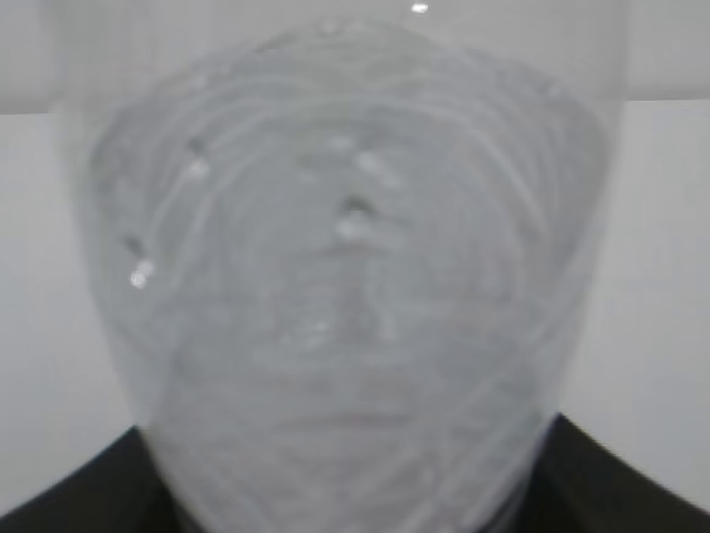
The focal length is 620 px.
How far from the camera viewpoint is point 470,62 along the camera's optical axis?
35.3cm

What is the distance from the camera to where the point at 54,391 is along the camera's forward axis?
0.819 feet

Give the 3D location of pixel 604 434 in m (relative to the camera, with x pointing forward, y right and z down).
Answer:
(0.226, 0.090, 0.060)

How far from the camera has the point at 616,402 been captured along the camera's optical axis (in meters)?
0.234

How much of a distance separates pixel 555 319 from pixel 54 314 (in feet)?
0.733

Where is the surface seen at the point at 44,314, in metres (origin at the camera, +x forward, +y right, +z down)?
(0.282, -0.141, 0.022)

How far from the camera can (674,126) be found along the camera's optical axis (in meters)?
0.376

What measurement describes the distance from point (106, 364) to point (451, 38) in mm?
250

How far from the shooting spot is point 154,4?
0.340 metres

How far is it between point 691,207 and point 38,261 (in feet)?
1.087

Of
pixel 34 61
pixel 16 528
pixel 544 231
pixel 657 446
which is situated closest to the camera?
pixel 16 528

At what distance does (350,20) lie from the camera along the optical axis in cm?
34.6

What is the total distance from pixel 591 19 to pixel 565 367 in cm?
22.1

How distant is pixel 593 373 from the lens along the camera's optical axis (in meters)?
0.243

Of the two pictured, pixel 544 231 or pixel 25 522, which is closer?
pixel 25 522

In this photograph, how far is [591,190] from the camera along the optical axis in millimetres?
329

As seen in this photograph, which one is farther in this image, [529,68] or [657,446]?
[529,68]

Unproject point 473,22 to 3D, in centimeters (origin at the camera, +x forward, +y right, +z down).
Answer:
(34.8, 6.7, -13.8)

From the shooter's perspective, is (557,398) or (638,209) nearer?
(557,398)

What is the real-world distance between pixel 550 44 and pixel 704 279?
6.38 inches

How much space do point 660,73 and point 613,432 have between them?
271 mm

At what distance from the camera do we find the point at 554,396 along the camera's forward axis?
245 mm

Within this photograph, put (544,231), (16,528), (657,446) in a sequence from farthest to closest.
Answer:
(544,231) → (657,446) → (16,528)
